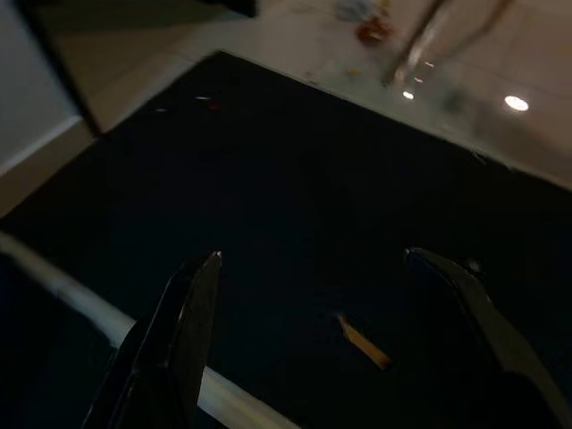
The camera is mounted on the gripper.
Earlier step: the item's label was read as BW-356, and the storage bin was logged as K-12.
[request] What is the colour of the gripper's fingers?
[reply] Black.
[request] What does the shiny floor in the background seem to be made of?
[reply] It seems to be made of glossy tiles.
[request] Pick the farther one: the small orange scrap at (x=362, y=343) or the point at (x=532, y=178).
[reply] point at (x=532, y=178)
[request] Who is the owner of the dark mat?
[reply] The photo cannot show this.
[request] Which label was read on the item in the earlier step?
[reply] The label was read as BW-356.
